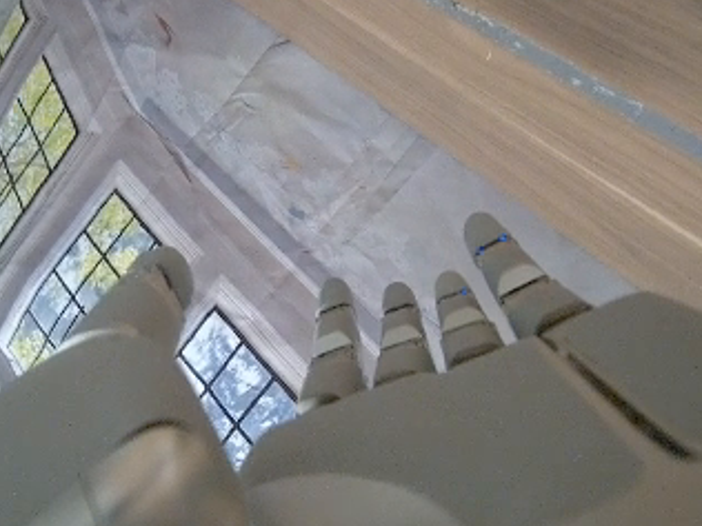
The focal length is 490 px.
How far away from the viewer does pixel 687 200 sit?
30.9 cm

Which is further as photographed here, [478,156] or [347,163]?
[347,163]

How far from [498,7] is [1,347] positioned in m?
0.75

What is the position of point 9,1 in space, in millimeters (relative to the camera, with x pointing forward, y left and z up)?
(797, 578, 407)

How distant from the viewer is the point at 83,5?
0.74m

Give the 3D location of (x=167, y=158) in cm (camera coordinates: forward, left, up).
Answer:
(64.3, 24.6, 12.8)

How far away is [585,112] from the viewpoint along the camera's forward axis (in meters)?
0.30

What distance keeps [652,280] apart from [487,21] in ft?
0.96

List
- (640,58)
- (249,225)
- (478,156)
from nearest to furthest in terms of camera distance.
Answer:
(640,58)
(478,156)
(249,225)

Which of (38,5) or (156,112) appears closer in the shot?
(156,112)

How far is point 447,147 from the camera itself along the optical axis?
21.25 inches

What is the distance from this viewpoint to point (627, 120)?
0.924 ft

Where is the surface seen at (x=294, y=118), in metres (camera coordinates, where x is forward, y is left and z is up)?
(0.611, 0.072, 0.166)

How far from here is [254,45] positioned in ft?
2.12

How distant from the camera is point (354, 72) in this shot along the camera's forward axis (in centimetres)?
54.6

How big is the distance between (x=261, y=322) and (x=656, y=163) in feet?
1.33

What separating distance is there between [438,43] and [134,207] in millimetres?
460

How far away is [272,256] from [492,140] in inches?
10.71

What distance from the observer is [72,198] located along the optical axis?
67.8 centimetres

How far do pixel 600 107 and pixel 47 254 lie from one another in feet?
2.27

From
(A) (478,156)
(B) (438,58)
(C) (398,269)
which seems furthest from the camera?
(C) (398,269)

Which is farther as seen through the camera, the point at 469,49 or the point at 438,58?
the point at 438,58

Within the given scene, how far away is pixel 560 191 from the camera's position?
430 millimetres
